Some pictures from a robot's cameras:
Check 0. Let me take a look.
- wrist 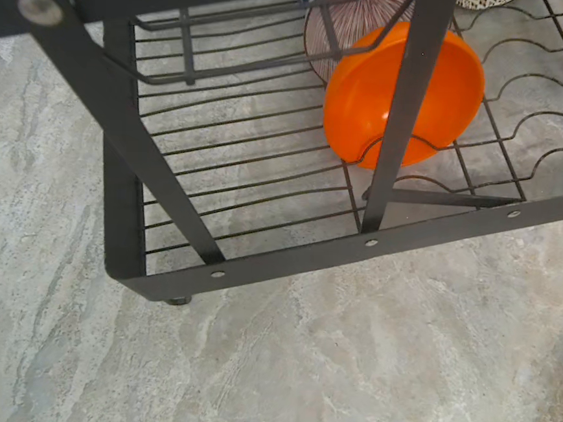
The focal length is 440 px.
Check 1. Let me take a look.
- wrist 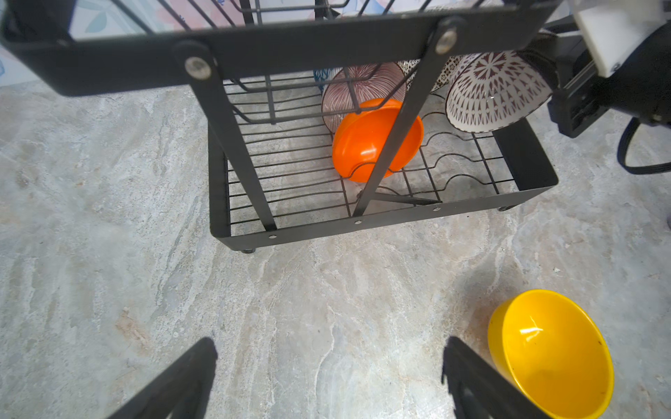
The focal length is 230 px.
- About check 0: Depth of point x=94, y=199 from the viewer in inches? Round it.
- about 14 inches
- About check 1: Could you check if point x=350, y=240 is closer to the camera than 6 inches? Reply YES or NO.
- NO
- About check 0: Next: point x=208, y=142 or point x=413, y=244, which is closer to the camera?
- point x=413, y=244
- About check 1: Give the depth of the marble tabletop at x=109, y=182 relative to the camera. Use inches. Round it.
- about 13 inches
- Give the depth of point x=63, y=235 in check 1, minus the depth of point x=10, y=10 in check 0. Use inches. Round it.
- 7 inches
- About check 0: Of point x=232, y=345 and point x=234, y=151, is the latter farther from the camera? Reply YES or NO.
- YES
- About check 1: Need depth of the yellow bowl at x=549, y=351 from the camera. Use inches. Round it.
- about 11 inches
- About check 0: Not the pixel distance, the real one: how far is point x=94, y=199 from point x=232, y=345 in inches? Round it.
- about 6 inches
